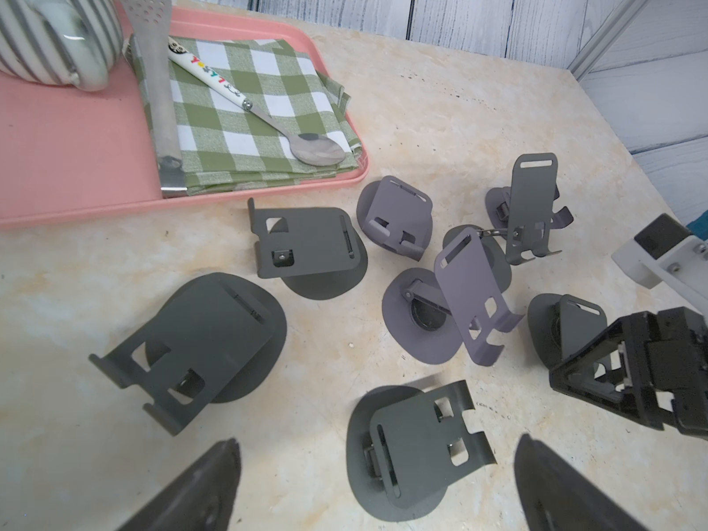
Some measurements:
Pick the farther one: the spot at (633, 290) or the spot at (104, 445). My answer is the spot at (633, 290).
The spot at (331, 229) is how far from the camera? Looks like 9.9 inches.
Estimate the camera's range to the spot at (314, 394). Depth: 8.2 inches.
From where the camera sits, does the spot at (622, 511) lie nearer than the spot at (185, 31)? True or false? True
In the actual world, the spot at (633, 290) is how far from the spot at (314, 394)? 17.4 inches
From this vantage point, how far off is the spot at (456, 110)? Close to 17.0 inches.
